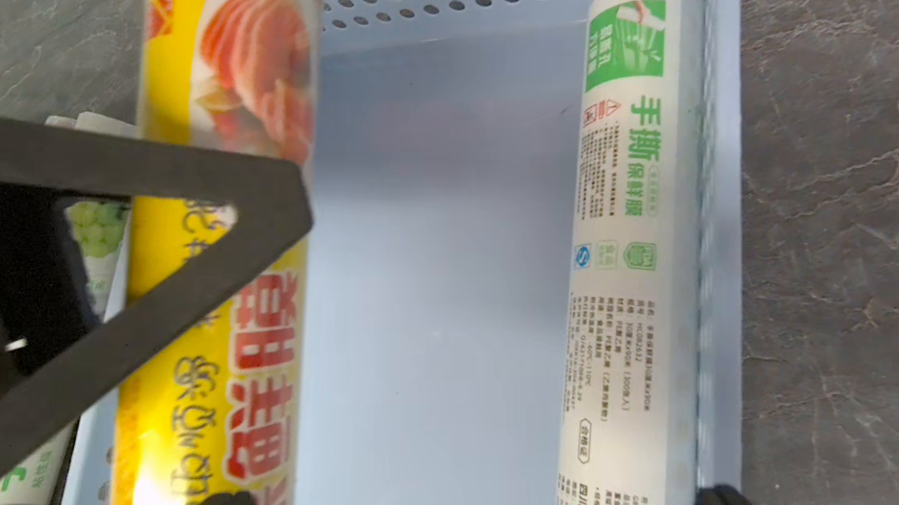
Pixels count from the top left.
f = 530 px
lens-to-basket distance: 29.8 centimeters
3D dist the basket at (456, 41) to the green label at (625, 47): 11.6 centimeters
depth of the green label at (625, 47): 21.1 centimeters
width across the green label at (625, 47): 3.1 centimeters
